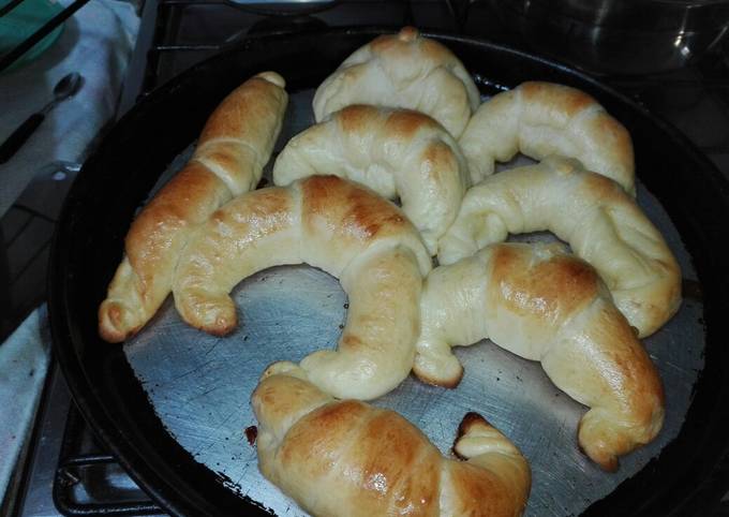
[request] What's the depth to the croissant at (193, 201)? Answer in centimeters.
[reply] 45.5 cm
